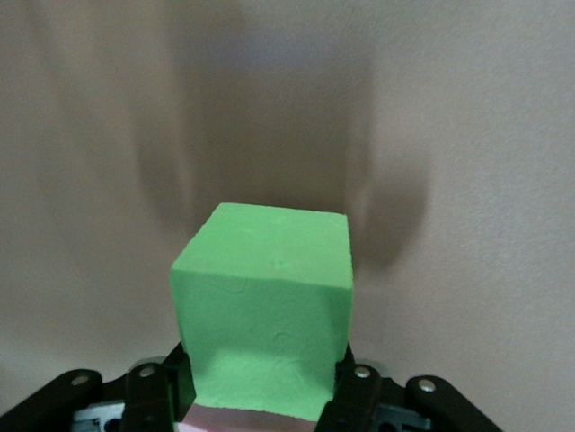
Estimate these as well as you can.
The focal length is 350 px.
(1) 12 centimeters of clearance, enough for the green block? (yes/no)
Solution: yes
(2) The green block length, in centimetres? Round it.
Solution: about 8 centimeters
